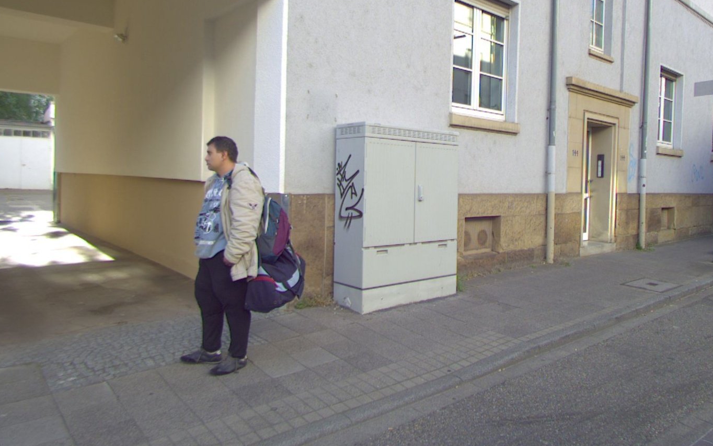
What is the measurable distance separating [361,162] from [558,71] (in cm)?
450

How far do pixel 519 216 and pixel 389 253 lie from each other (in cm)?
311

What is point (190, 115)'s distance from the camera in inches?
261

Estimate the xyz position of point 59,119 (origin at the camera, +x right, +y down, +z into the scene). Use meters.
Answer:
(-7.07, -2.41, 13.09)

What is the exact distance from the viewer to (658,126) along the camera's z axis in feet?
34.7

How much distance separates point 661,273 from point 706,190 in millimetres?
7084

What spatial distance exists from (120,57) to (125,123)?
110 cm

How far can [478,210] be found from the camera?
700 centimetres

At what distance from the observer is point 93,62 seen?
1034 cm

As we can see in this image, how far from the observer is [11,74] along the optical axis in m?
12.5

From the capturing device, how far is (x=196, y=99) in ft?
21.2

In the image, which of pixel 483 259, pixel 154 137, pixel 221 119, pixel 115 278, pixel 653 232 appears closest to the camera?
pixel 221 119

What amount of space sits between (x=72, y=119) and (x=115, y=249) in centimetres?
462

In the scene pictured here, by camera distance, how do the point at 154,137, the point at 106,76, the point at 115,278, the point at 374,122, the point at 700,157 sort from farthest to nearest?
the point at 700,157, the point at 106,76, the point at 154,137, the point at 115,278, the point at 374,122

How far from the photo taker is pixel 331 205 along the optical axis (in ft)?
18.1

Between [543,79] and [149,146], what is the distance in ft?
19.8

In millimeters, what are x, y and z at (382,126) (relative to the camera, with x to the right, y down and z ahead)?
(276, -937, 5170)

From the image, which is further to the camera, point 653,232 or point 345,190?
point 653,232

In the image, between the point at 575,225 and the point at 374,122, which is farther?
the point at 575,225

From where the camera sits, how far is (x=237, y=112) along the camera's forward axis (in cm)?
590

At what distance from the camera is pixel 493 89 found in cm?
782

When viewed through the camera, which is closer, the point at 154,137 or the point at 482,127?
the point at 482,127

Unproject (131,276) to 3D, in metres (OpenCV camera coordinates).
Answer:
(-2.73, 0.62, 6.75)
